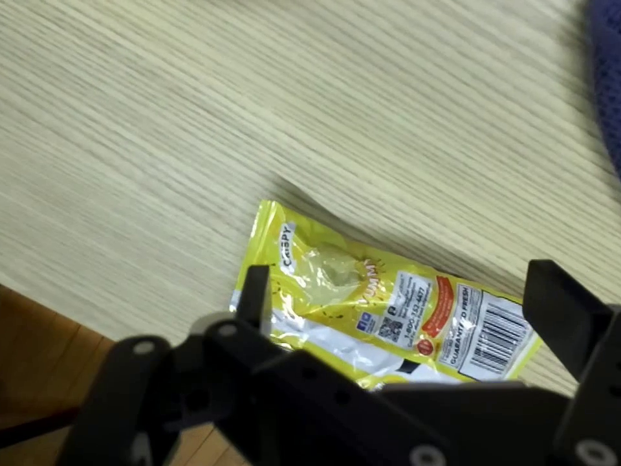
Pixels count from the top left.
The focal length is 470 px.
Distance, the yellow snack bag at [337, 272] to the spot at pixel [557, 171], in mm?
123 millimetres

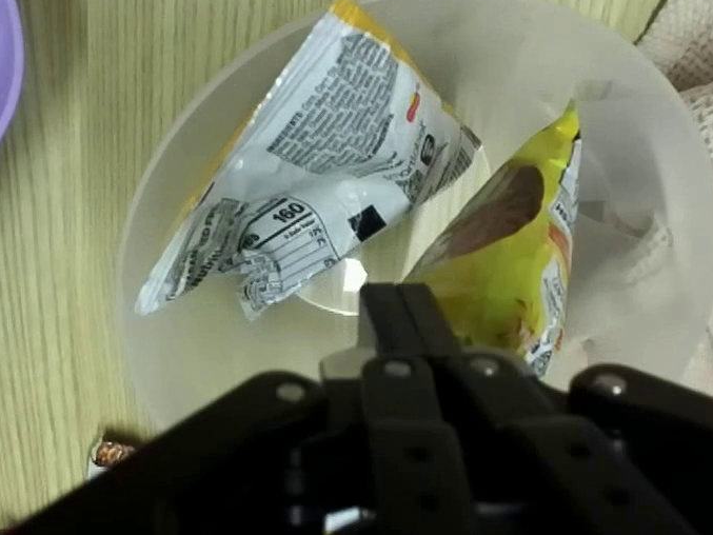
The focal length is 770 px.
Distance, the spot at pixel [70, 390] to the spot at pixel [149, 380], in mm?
113 millimetres

